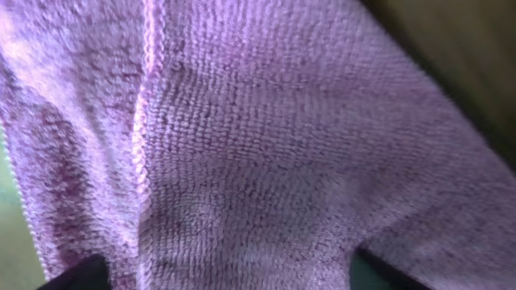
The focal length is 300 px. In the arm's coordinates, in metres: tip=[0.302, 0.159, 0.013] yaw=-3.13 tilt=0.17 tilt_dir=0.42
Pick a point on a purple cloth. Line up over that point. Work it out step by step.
Purple cloth: at (238, 141)
Spot straight below the gripper: (222, 271)
Error right in the picture: about 0.002 m
Error up in the picture: about 0.042 m
Picture right, in the arm's axes = (cos(yaw), sin(yaw)) = (cos(-3.13), sin(-3.13)) = (-1.000, -0.012)
Picture up, in the arm's axes = (-sin(yaw), cos(yaw)) = (0.012, -1.000)
Move = error right * picture right + error up * picture up = 0.002 * (-1.000, -0.012) + 0.042 * (0.012, -1.000) = (-0.001, -0.042) m
Goal = tip + move = (0.302, 0.159) + (-0.001, -0.042) = (0.301, 0.117) m
Distance to move = sqrt((-0.001)^2 + (-0.042)^2) = 0.042 m
Lined up to begin with (within 0.02 m)? 0.042 >= 0.02, so no
